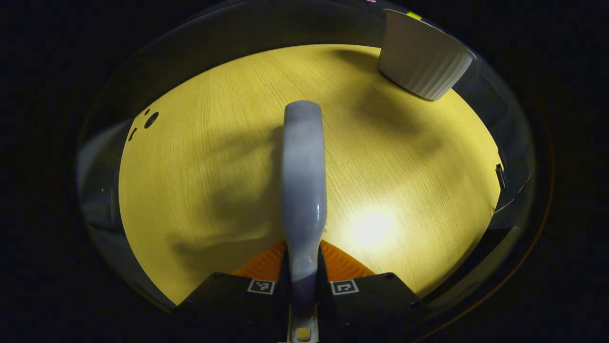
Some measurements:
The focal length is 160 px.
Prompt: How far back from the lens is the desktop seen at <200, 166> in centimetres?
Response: 17.1

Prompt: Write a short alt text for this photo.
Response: A gripper holds a smooth grey object above a yellowish wood-grain surface, seen through a wide-angle camera.

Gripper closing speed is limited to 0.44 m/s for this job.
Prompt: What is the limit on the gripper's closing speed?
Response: 0.44 m/s

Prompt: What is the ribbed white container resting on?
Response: The wood-grain surface

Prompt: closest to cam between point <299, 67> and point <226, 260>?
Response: point <226, 260>

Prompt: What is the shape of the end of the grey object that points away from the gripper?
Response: Rounded

